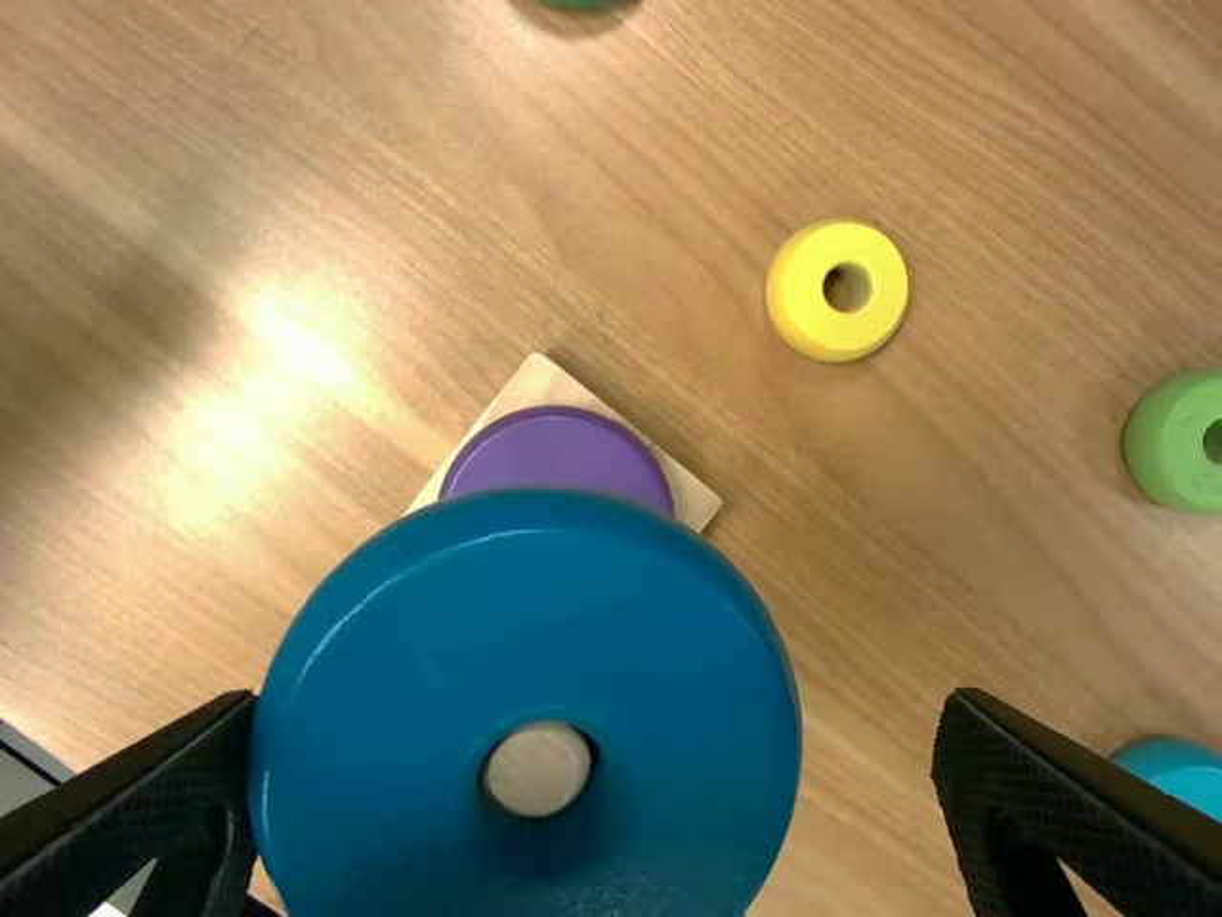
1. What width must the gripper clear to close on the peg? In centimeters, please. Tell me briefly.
Close to 1.2 cm.
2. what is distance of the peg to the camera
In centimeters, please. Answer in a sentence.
The peg sits about 8.3 cm away.
